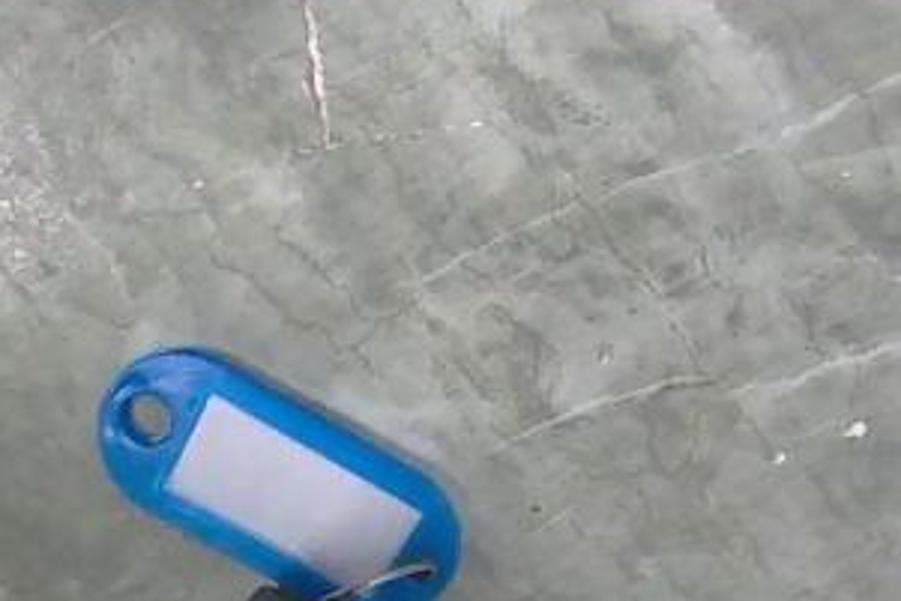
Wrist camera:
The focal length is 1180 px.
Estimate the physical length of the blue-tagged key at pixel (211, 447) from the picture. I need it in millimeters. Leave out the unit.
49
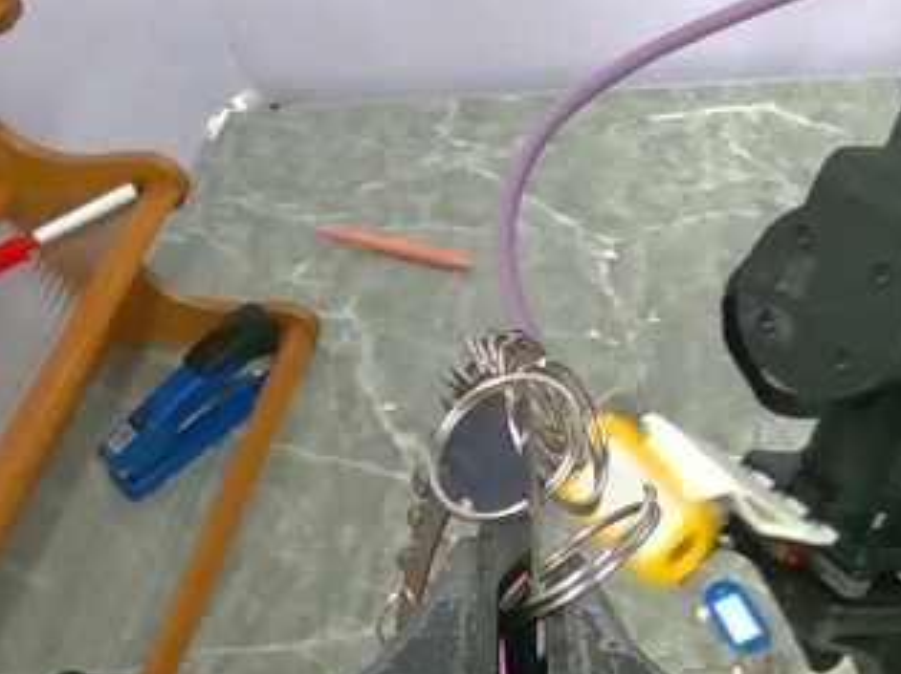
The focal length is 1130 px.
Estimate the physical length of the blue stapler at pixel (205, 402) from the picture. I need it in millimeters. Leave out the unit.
155
